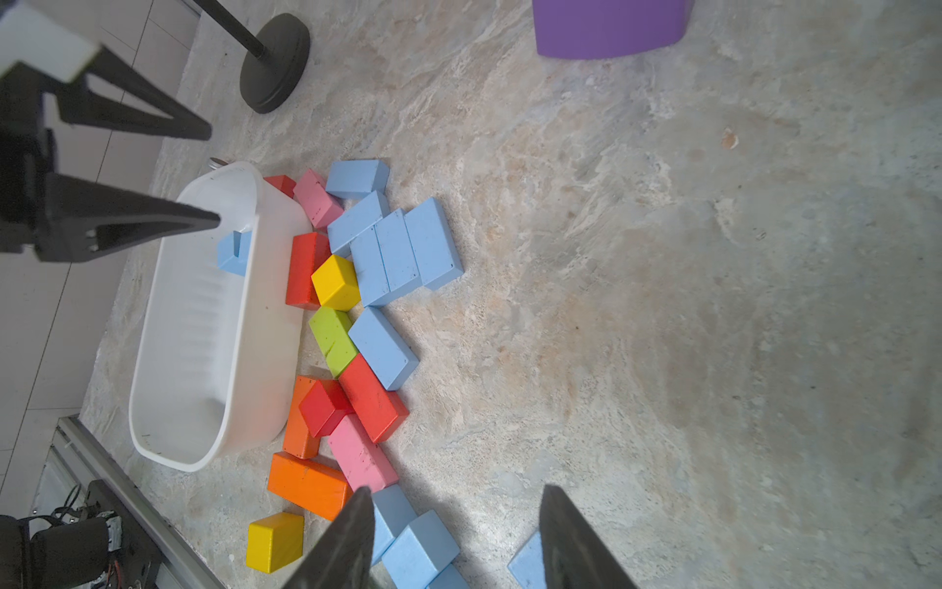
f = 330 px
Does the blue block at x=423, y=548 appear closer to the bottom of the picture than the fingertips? yes
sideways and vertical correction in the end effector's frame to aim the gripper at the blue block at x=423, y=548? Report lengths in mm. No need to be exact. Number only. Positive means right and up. (-21, -121)
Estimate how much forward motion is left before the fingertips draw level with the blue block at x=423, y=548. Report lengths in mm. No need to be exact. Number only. 57
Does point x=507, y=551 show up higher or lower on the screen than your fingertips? lower
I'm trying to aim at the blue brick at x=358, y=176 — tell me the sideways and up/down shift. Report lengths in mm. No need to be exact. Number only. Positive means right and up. (-93, +56)
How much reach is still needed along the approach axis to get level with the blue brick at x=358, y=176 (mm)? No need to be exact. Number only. 258
